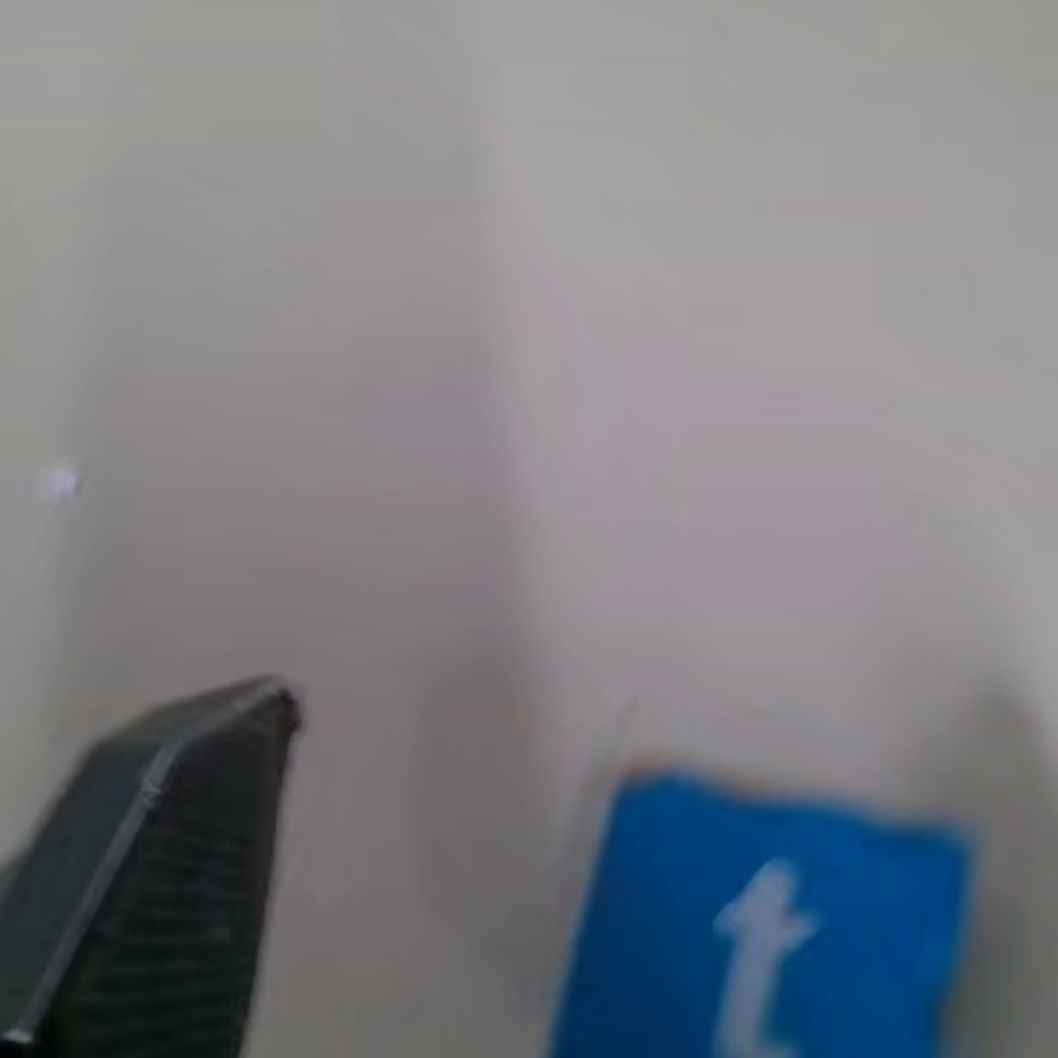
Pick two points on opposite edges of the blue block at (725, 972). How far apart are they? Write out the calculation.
Physical size ≈ 3.0 cm
Edges: (578, 940), (940, 1020)
Size in the image = √((940 - 578)² + (1020 - 940)²) = 371 px
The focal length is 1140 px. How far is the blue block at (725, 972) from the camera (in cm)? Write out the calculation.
Distance from the camera = focal length × physical size / size in the image = 1140 × 3.0 / 371 = 9.2 cm
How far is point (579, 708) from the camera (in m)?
0.12
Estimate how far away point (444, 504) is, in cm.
12.8
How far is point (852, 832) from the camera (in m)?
0.10
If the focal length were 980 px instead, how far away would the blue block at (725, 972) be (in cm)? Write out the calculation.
Distance from the camera = focal length × physical size / size in the image = 980 × 3.0 / 371 = 7.9 cm
